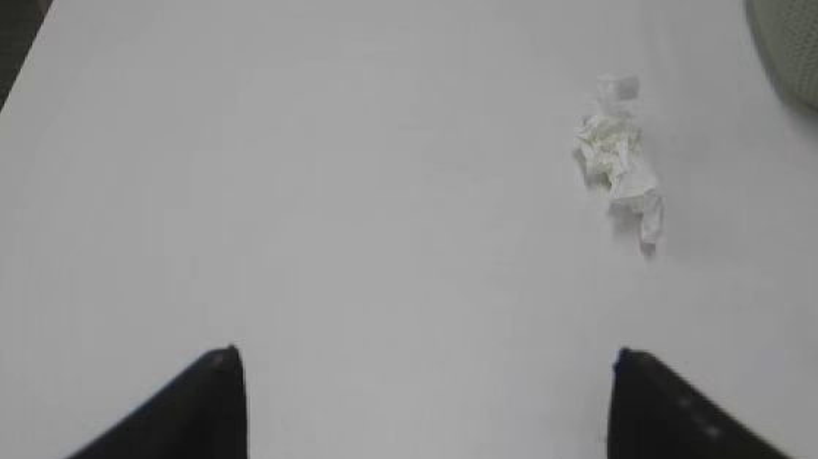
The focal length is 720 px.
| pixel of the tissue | (619, 155) |
